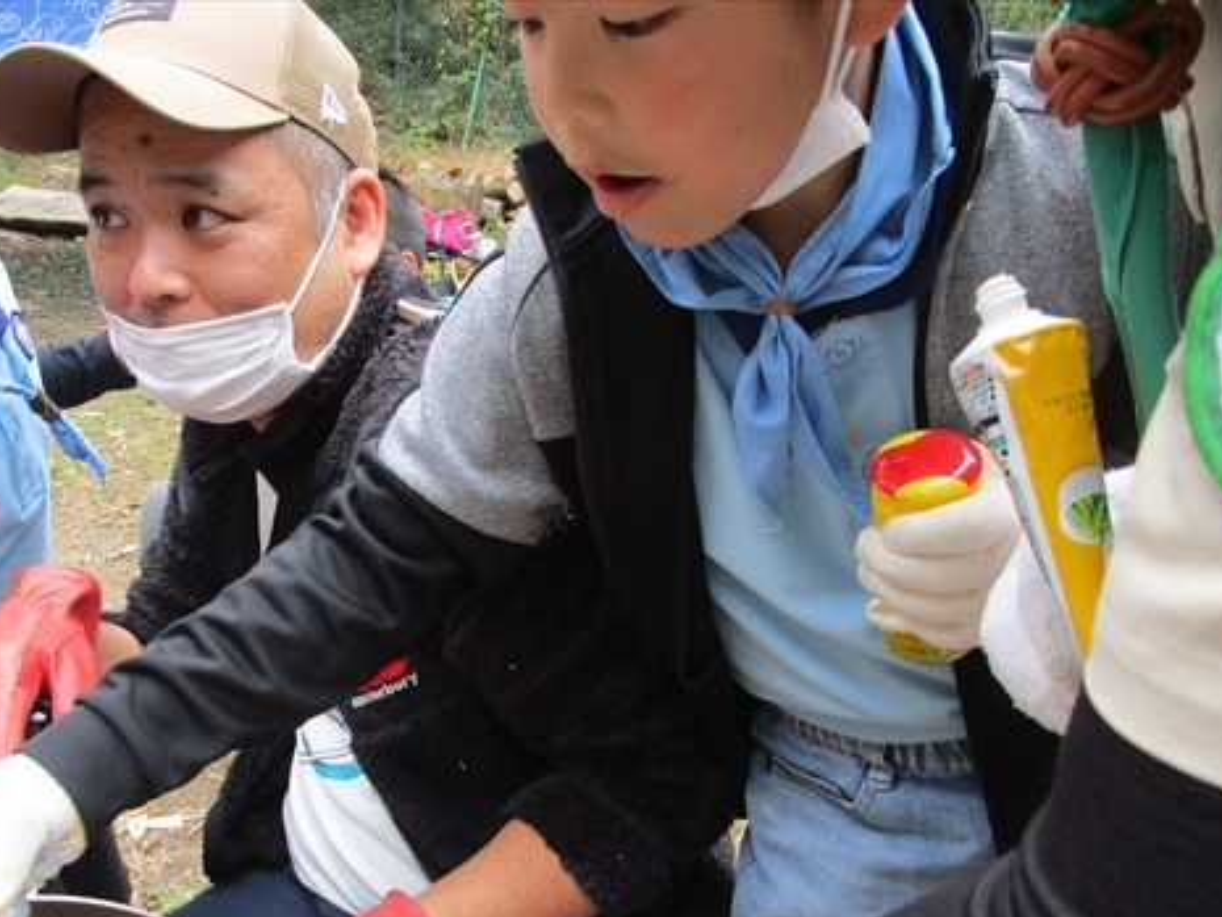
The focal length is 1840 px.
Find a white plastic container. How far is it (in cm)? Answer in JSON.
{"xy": [1041, 437], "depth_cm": 67.0}
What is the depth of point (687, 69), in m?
0.716
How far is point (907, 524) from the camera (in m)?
0.760
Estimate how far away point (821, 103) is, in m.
0.752
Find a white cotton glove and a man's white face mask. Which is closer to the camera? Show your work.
White cotton glove: pixel (1039, 631), depth ≈ 70.5 cm
Man's white face mask: pixel (229, 356), depth ≈ 105.9 cm
Compare the depths: 70.5 < 105.9
Answer: white cotton glove
